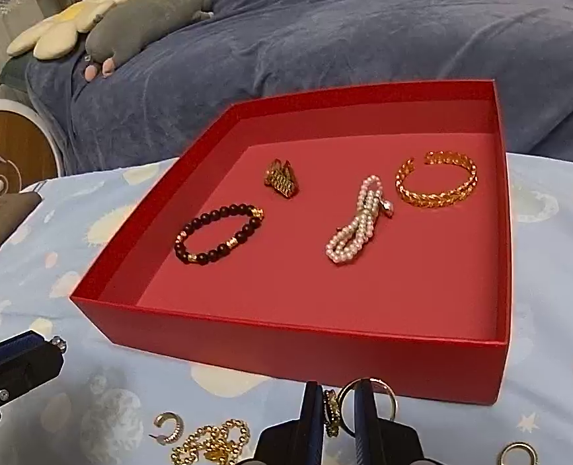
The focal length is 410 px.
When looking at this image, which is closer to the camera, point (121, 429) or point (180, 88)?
point (121, 429)

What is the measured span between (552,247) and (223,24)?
1034mm

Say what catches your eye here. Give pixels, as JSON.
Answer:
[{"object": "gold ring", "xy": [333, 413]}]

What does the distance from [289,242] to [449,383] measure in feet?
0.504

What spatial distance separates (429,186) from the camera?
0.890 feet

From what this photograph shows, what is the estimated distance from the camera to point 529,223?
0.728ft

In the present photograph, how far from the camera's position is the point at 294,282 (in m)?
0.245

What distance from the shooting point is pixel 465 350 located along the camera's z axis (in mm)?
126

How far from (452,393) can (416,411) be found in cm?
2.0

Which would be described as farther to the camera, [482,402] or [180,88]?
[180,88]

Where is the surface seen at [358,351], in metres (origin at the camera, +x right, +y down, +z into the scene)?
(0.027, 0.045, 0.150)

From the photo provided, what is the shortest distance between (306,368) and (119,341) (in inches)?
5.39

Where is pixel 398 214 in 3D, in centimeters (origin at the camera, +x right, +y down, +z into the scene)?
(7.3, -1.2, 26.0)

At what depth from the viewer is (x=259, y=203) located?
1.056 ft

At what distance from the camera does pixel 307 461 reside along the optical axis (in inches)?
3.04

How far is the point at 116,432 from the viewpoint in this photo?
7.94 inches

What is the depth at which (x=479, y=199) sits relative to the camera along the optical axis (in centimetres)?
24.6

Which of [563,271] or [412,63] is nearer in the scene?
[563,271]
